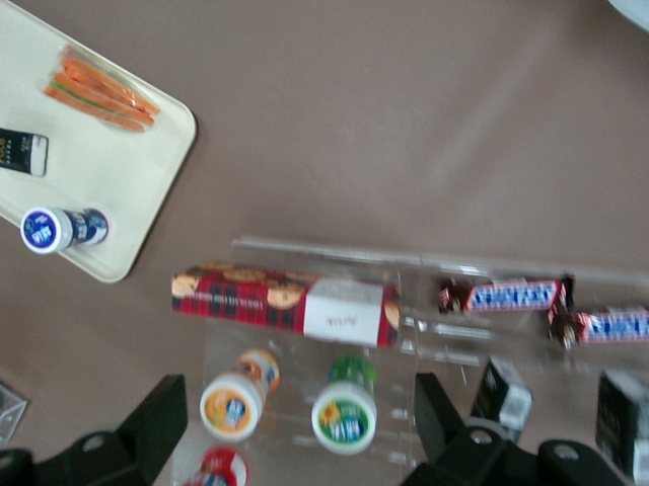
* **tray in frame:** Yes.
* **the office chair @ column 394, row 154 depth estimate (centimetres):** Not in view.
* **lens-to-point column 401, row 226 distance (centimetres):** 47.5
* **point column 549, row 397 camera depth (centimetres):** 46.5
